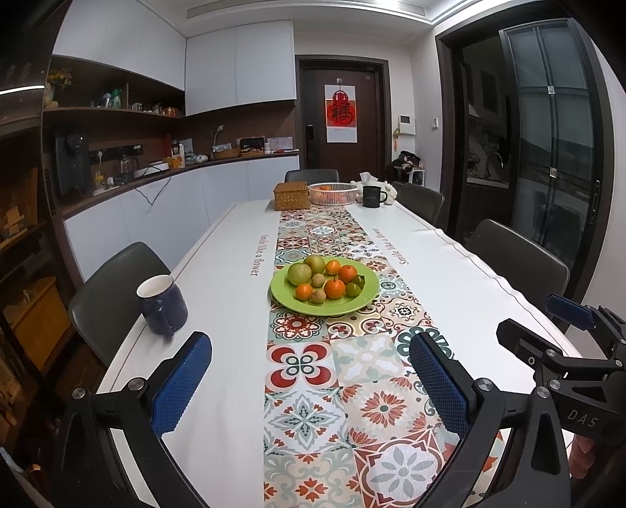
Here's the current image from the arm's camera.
Please tell me the depth of the woven box at pixel (x=291, y=195) as seen from the camera.
[a] 203.9 cm
[b] 27.4 cm
[c] 53.5 cm
[d] 104.5 cm
=> d
For this image, is the camera closer to the green plate at pixel (x=360, y=302) or not, when compared with the black mug at pixel (x=371, y=196)?
[a] Yes
[b] No
=> a
what is distance of the spot at pixel (x=289, y=443) to the camera
[a] 5.6 cm
[b] 11.0 cm
[c] 21.7 cm
=> c
Which one is farther, camera-wise: the white slatted basket at pixel (x=333, y=194) or the dark blue mug at pixel (x=161, y=304)?
[a] the dark blue mug
[b] the white slatted basket
=> b
distance camera the spot at pixel (x=214, y=195)
[a] 118.6 cm
[b] 201.6 cm
=> b
Kindly provide the distance between the green plate at pixel (x=360, y=302) and the white slatted basket at pixel (x=333, y=194).
[a] 122.7 cm
[b] 78.1 cm
[c] 49.7 cm
=> b
